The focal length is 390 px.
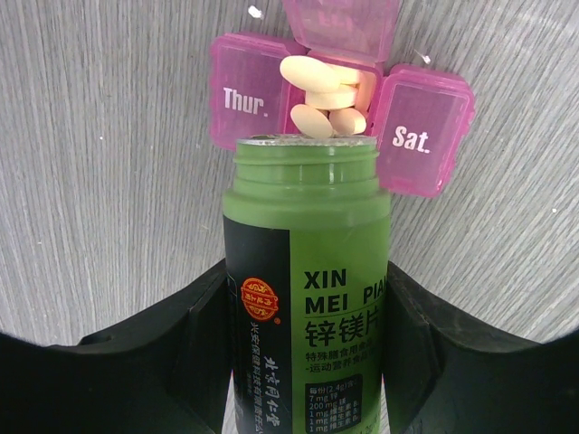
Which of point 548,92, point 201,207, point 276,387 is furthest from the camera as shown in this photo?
point 201,207

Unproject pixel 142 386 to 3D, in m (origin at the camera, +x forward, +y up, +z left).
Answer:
(0.064, -0.027, 0.024)

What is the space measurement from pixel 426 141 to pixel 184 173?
111 mm

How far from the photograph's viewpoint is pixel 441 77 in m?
0.115

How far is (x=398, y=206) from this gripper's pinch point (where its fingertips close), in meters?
0.049

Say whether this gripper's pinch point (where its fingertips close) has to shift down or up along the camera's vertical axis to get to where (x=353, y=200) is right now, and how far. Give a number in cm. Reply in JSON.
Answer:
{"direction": "up", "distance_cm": 2.3}

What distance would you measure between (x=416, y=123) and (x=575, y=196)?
0.075 m

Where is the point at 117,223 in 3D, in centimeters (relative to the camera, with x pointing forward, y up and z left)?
(21.5, -0.4, 9.2)

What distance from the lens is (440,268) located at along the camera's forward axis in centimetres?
17.4

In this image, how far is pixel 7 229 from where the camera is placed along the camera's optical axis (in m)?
0.243

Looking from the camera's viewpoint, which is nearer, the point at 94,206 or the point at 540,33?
the point at 540,33

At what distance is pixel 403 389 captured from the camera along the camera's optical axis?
99 millimetres

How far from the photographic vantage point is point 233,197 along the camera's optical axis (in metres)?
0.102

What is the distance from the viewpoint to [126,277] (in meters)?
0.237

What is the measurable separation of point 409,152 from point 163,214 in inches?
5.10

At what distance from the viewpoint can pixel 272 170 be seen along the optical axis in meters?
0.095

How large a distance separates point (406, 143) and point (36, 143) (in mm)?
180

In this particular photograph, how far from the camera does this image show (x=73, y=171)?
0.203m

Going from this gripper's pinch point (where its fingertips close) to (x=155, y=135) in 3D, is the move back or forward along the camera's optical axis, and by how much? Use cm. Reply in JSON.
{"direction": "forward", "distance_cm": 2.8}

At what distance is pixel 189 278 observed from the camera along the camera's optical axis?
8.78 inches

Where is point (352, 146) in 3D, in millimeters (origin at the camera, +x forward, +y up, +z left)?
(94, 17, -15)

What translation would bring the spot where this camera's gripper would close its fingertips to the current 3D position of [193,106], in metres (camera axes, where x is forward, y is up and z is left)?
(0.016, 0.065, 0.046)

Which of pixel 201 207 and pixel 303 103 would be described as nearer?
pixel 303 103

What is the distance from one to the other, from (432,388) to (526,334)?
13.8 cm

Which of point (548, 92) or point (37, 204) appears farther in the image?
point (37, 204)

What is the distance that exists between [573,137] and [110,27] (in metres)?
0.178

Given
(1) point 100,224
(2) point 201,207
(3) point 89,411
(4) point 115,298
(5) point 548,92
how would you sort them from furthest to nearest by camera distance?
(4) point 115,298 → (1) point 100,224 → (2) point 201,207 → (5) point 548,92 → (3) point 89,411
